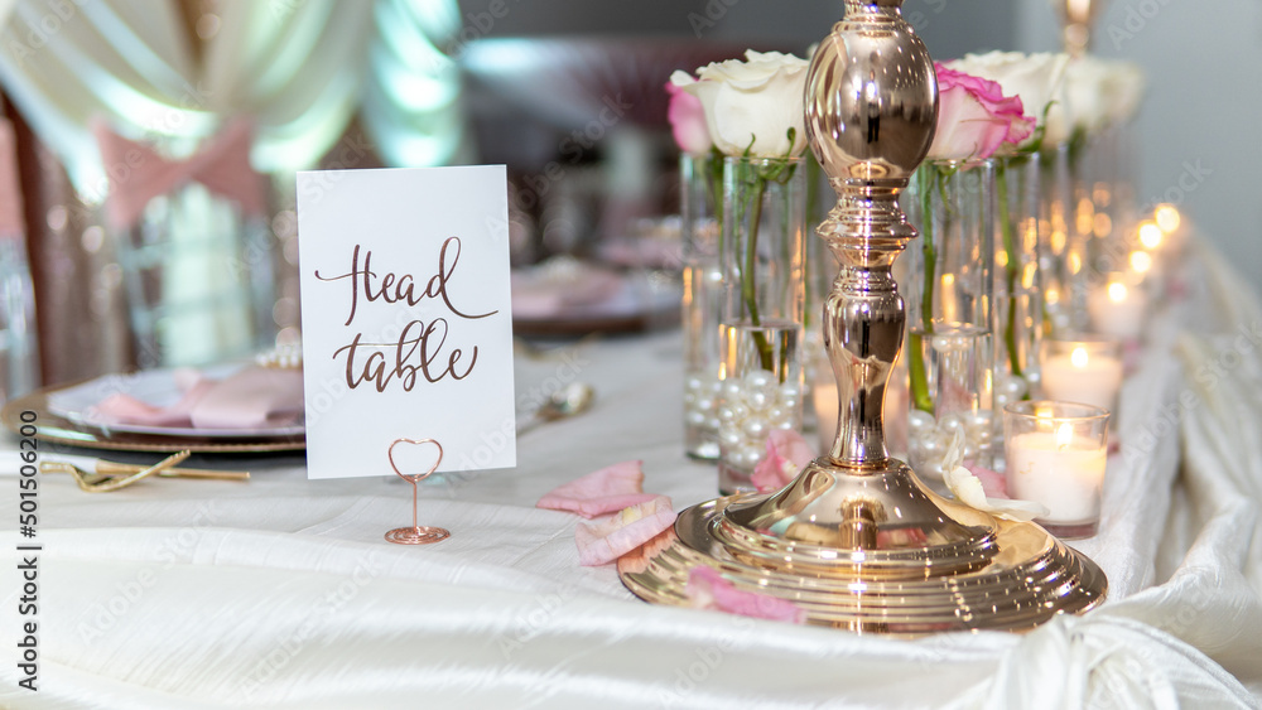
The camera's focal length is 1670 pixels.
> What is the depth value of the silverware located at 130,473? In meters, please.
1.035 meters
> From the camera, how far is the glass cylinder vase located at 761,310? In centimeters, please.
111.3 centimeters
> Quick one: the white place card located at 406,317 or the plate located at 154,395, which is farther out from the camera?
The plate
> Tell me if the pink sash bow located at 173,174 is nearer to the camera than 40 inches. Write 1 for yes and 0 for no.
0
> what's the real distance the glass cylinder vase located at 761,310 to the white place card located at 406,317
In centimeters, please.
27.8 centimeters
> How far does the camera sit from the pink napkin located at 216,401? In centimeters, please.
109.1 centimeters
